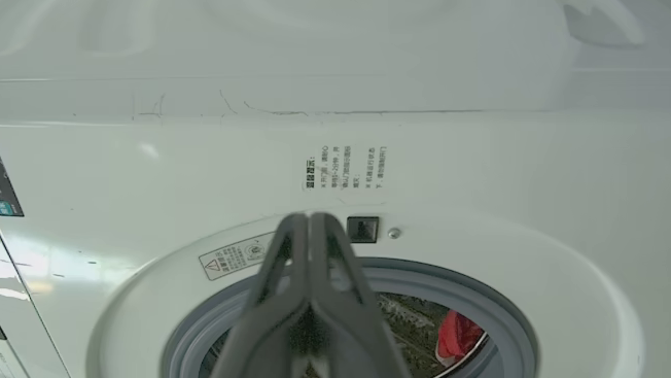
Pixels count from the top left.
Which one is farther, camera-wise: the surface at column 159, row 111 or the surface at column 167, row 254?
the surface at column 167, row 254
Range to the surface at column 322, row 99?
0.298m
Depth estimate for the surface at column 193, row 339, please.
0.420m
